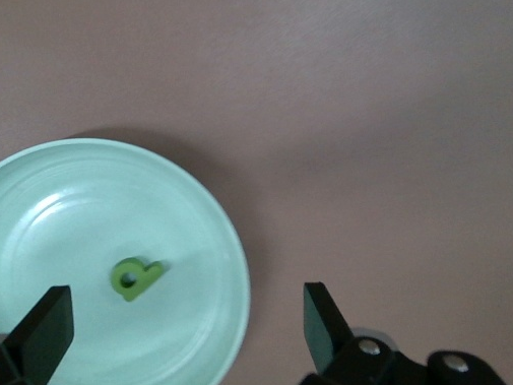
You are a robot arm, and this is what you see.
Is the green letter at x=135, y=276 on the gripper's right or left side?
left
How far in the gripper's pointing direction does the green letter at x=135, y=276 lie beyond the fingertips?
9.7 cm
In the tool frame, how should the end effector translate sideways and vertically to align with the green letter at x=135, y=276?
left: 4.2 cm, then down: 4.0 cm
